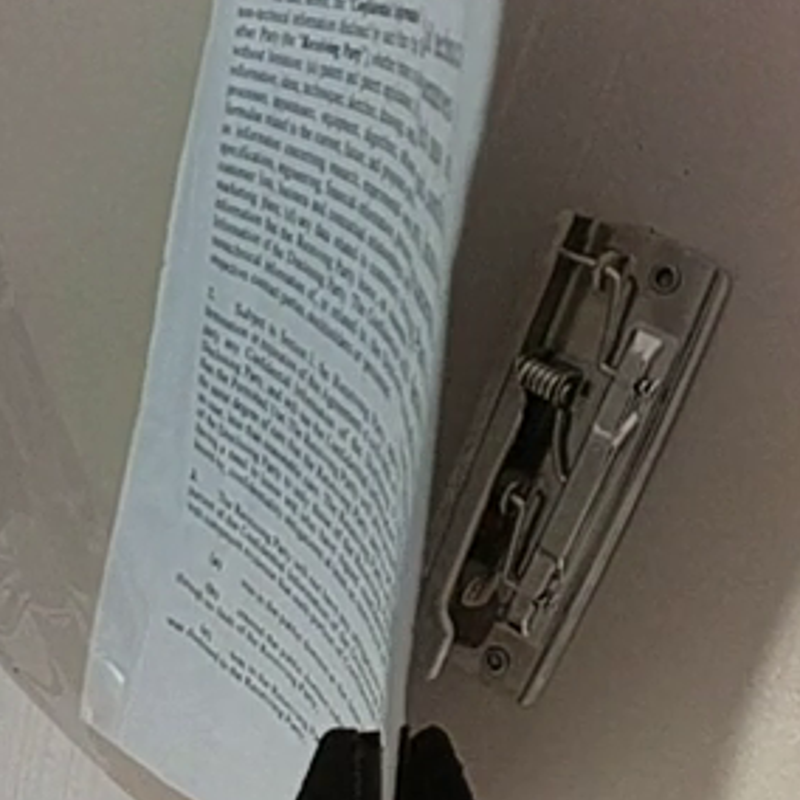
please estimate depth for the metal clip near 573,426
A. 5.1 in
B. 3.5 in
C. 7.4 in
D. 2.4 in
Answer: C. 7.4 in
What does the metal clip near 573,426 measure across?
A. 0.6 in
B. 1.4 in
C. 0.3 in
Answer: B. 1.4 in
